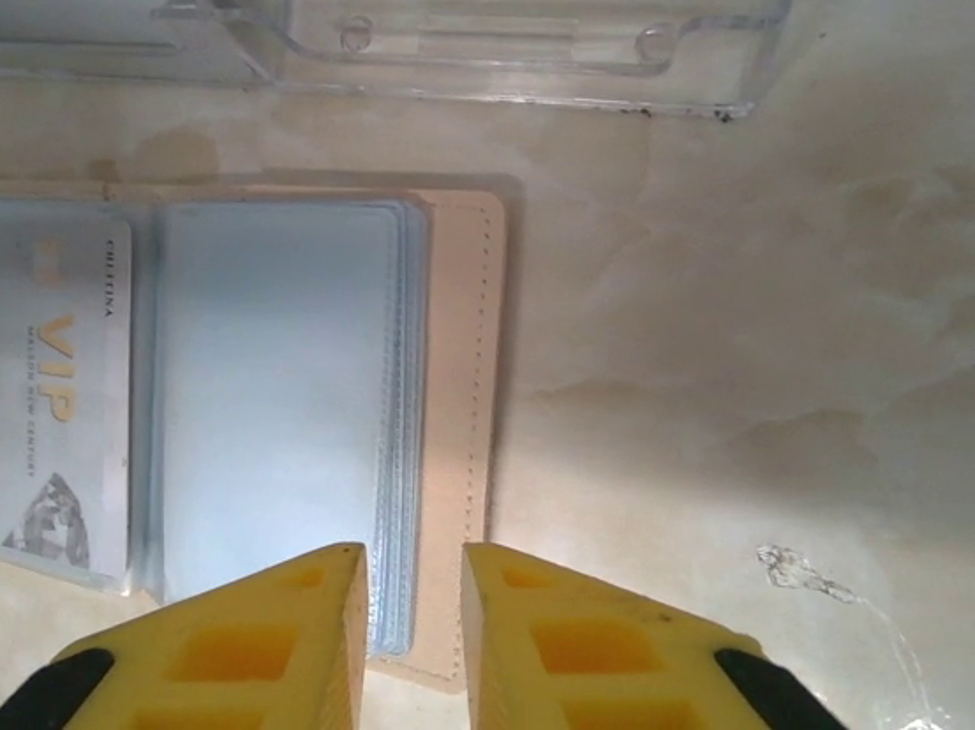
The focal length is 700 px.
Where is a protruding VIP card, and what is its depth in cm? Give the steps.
Location: (52, 263)
Edges: (46, 569), (50, 203)
Size in pixels = √((50 - 46)² + (569 - 203)²) = 366 px
Real size ≈ 9.7 cm
Distance from the camera = focal length · real size / size in pixels = 700 · 9.7 / 366 = 18.6 cm
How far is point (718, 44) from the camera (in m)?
0.12
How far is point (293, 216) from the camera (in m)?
0.15
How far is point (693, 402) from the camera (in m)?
0.13
